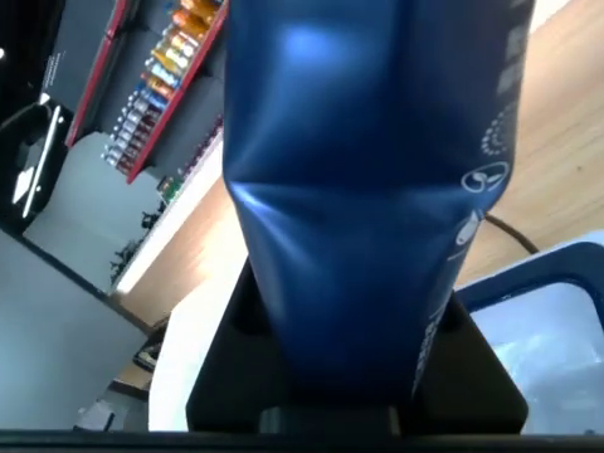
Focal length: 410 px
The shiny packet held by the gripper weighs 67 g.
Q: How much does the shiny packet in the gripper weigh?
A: 67 g
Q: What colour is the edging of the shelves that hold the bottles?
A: Red
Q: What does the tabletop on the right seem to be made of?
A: Light wood
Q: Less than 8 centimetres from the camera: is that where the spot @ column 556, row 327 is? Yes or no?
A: no
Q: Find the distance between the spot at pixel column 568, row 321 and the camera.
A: 14.4 centimetres
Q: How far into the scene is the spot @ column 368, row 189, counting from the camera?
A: 5.0 centimetres
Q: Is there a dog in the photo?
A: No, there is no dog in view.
